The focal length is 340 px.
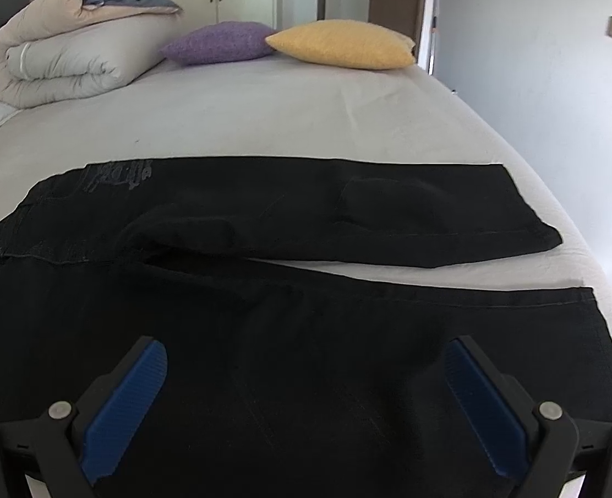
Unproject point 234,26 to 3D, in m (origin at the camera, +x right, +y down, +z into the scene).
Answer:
(-0.259, -0.793, 1.015)

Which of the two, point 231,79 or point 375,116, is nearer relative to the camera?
point 375,116

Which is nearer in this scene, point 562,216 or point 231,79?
point 562,216

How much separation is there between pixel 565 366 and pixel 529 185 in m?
0.346

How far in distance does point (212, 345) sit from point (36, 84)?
1.281 metres

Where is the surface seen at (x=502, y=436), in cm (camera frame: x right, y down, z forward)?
(5.4, 5.2, 7.2)

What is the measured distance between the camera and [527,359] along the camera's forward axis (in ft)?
0.849

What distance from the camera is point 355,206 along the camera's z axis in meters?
0.379

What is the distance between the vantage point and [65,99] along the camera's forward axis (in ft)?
2.927

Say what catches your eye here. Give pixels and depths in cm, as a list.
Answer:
- white cotton bedsheet (276, 118): 64.3 cm
- white-sheeted bed (249, 123): 62.7 cm
- black pants (293, 355): 26.7 cm

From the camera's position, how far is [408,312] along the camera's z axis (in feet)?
0.979

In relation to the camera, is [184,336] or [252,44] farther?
[252,44]

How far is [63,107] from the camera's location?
83.8 centimetres

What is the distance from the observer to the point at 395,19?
8.489ft

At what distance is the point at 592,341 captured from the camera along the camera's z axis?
0.261 metres

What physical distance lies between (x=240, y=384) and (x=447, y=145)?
537 millimetres

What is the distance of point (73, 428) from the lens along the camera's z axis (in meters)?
0.062

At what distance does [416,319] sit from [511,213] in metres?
0.243
